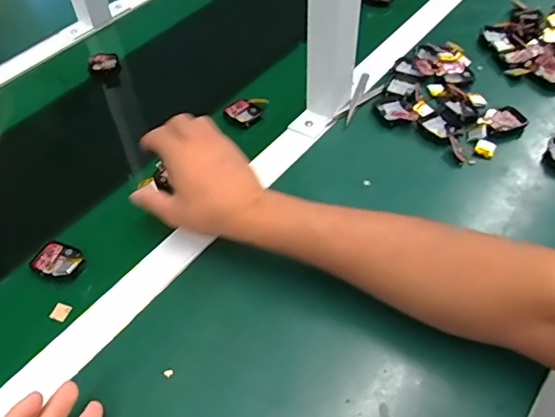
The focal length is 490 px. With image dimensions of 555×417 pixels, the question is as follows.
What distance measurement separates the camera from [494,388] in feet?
1.186

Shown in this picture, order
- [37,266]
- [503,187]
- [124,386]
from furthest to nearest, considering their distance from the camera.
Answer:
[503,187] → [37,266] → [124,386]

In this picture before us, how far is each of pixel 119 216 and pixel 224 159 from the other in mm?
130

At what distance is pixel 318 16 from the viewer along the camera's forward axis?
52.1cm

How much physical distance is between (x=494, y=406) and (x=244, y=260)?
0.232 meters

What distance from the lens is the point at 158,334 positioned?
1.317 feet

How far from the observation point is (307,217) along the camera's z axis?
39.8cm

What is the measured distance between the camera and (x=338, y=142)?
557 millimetres

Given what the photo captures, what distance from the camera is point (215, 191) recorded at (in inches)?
16.35

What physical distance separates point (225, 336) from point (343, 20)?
33.9cm

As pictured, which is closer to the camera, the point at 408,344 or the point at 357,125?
the point at 408,344

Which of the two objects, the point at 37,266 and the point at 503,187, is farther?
the point at 503,187

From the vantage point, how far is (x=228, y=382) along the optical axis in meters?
0.381

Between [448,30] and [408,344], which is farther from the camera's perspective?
[448,30]

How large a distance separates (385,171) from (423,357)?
0.209 m

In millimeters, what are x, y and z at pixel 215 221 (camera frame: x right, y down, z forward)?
(-53, 12, 415)

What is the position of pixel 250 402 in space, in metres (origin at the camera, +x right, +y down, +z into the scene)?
(-0.022, 0.152, 0.371)

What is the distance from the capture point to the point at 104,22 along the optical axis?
2.529ft

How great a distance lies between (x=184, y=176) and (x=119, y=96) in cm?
51.6

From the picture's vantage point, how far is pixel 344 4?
1.671 feet

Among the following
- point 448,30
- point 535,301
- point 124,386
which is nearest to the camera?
point 535,301

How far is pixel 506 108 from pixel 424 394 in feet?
1.169

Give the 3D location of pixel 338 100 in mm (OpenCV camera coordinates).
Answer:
(69, -124, 582)
